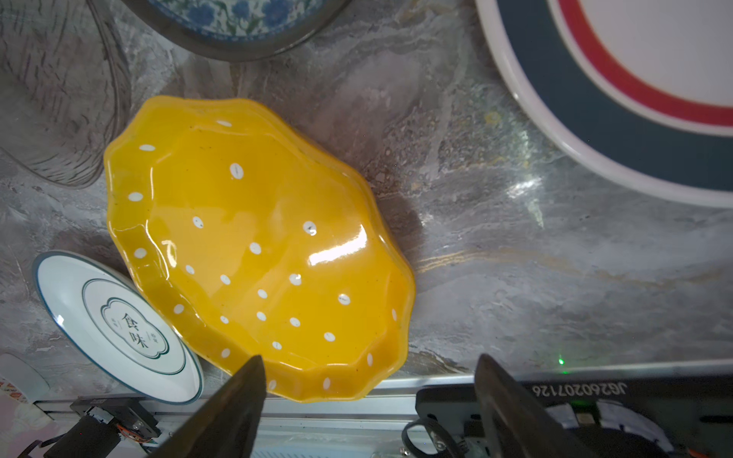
Operator: Is the spot at pixel (391,147) less than 200 millimeters out from the lens? Yes or no?
Robot: yes
Operator: Let me know whether the spot at pixel (582,353) is farther from the camera than 330 millimeters. Yes or no?
Robot: no
Operator: distance from camera to the spot at pixel (234,340)? Roughly is fine.
Robot: 208 millimeters
Operator: how far away is the spot at pixel (519,353) from the camera in this shot
Roughly is fine.
Robot: 153 millimeters
